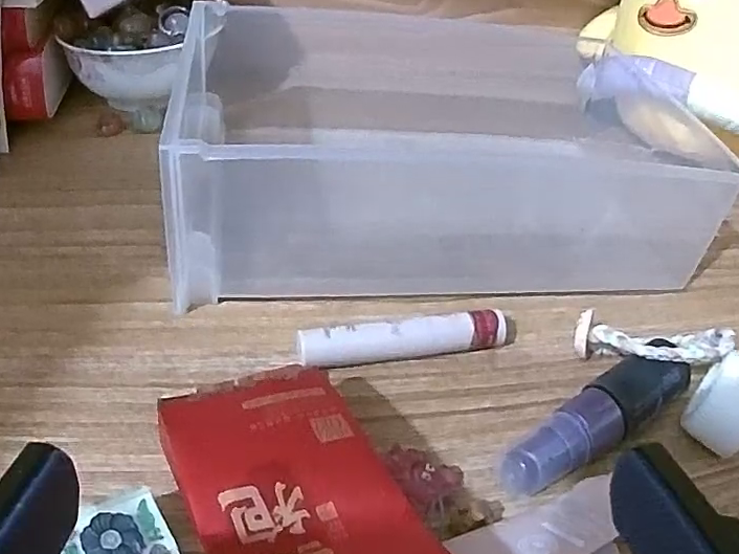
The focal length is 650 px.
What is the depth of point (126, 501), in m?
0.17
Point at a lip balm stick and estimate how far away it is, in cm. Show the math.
Location: (359, 342)
Opposite edges: (296, 351), (511, 327)
Span in the image = √((511 − 296)² + (351 − 327)²) = 216 px
Real span ≈ 8.6 cm
Depth = focal length × real span / span in the image = 650 × 8.6 / 216 = 25.9 cm
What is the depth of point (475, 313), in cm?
25.3
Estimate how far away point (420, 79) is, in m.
0.37
